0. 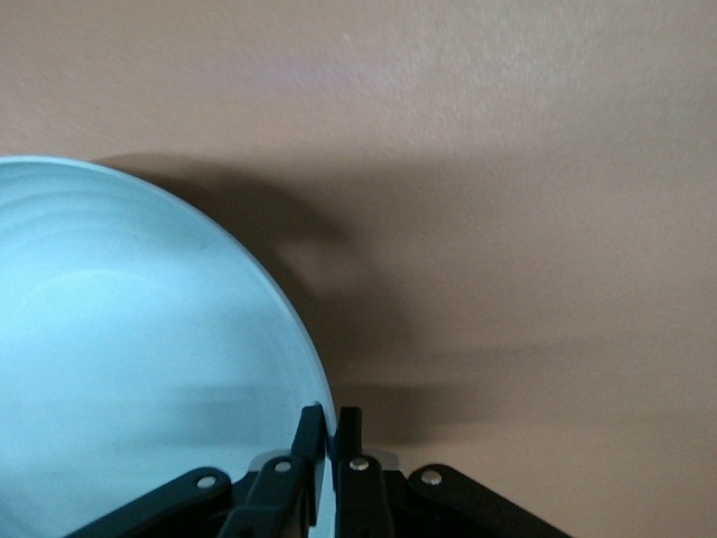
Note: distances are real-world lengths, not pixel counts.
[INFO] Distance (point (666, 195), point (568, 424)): 0.096 m
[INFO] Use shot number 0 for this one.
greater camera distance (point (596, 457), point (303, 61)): point (596, 457)
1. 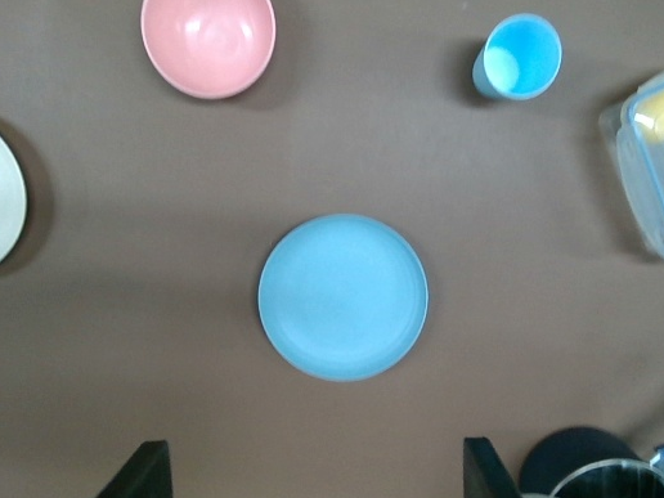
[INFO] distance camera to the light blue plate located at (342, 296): 0.604 m
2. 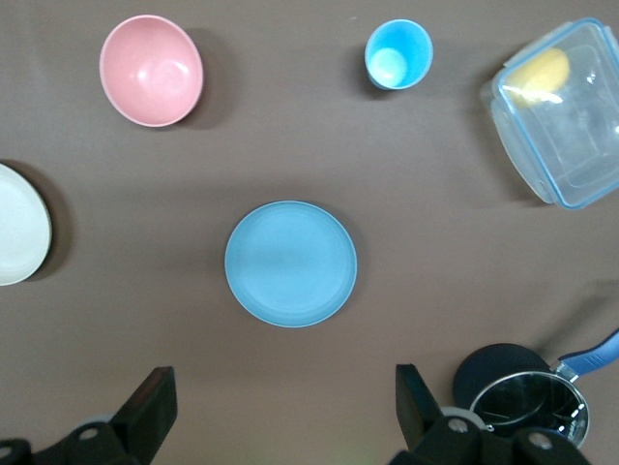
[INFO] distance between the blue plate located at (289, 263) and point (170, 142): 0.253 m
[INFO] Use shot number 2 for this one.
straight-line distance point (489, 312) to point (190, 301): 0.483 m
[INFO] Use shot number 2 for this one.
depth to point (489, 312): 0.592 m
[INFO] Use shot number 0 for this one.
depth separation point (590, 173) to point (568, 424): 0.027 m
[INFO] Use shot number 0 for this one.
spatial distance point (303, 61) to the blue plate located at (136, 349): 0.132 m
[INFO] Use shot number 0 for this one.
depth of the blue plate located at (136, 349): 0.179 m
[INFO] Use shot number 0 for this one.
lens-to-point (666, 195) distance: 0.151 m
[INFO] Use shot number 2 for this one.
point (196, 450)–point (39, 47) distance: 0.703 m
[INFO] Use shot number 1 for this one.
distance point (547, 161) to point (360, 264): 0.252 m
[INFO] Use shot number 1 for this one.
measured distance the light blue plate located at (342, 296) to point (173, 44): 0.335 m
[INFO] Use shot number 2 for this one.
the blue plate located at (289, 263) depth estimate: 0.585 m
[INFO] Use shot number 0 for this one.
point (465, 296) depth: 0.165 m
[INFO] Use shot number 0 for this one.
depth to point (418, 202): 0.157 m
